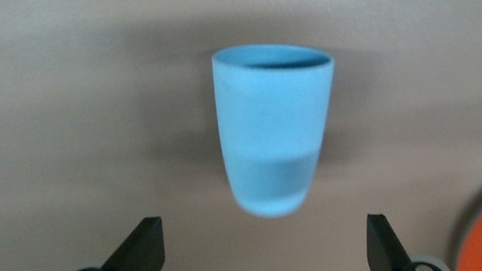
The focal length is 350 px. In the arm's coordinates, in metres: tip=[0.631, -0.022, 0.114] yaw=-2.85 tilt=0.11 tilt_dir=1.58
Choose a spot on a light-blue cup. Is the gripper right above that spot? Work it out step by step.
Light-blue cup: pixel (270, 131)
Going straight down, the gripper lands at: (273, 169)
Offset right in the picture ≈ 0.000 m
Offset up in the picture ≈ 0.026 m
Picture right, in the arm's axes = (cos(yaw), sin(yaw)) = (cos(-2.85), sin(-2.85)) = (-0.958, -0.287)
Picture up, in the arm's axes = (-sin(yaw), cos(yaw)) = (0.287, -0.958)
Move = offset right · picture right + offset up · picture up = 0.000 · (-0.958, -0.287) + 0.026 · (0.287, -0.958) = (0.007, -0.025) m
New position = tip + move = (0.631, -0.022) + (0.007, -0.025) = (0.638, -0.047) m
Distance to move = √(0.007² + (-0.025)²) = 0.026 m
Lined up (within 0.02 m)? 0.026 ≥ 0.02, so no
